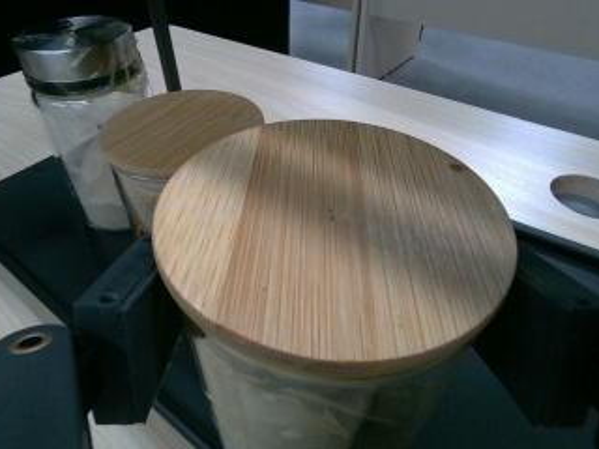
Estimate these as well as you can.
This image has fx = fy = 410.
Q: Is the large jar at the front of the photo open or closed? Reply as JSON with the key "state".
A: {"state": "closed"}
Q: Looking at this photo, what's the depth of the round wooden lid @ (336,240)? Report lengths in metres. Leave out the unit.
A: 0.073
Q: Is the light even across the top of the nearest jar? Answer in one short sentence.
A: No, a soft shadow falls across part of it.
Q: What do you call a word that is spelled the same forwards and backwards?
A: It is called a palindrome.
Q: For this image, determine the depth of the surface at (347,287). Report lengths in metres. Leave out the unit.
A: 0.066
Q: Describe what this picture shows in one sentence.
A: A dark gripper is positioned around a glass jar with a round wooden lid, with a smaller wooden-topped jar and a metal-topped container behind it on a pale table.
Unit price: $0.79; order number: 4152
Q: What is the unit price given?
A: $0.79 per unit
